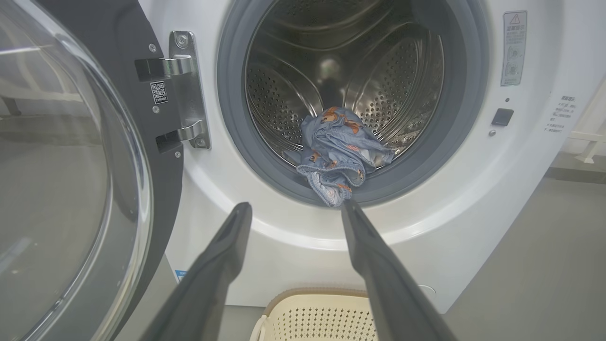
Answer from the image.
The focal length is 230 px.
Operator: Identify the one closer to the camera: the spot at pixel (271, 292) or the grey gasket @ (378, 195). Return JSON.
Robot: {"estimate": "grey gasket @ (378, 195)"}
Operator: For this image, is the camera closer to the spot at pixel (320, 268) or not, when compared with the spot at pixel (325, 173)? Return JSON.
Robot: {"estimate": false}
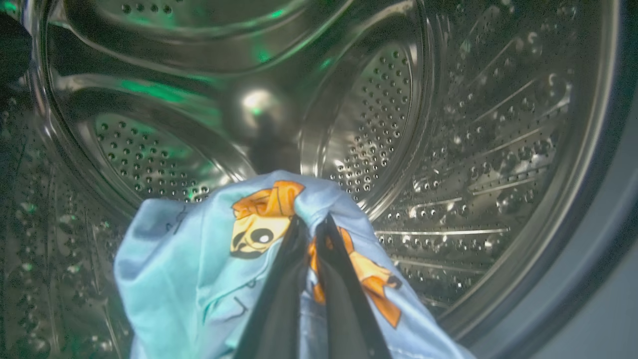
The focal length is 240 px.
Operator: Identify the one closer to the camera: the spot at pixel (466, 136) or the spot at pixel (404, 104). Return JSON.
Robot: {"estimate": "spot at pixel (466, 136)"}
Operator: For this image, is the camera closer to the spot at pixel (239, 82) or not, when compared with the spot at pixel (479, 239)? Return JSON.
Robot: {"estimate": false}
